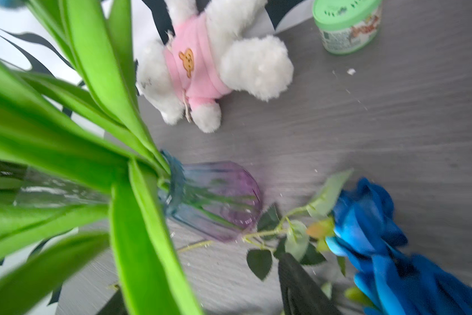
If this photo were flipped horizontally, left to right, would the white teddy be on the right or left side of the green jar?

right

Right or left: which direction should I push the green jar to close its gap with the photo's centre line?

left

Which of the white teddy or the green jar survives longer if the picture is cropped upward from its bottom?

the green jar

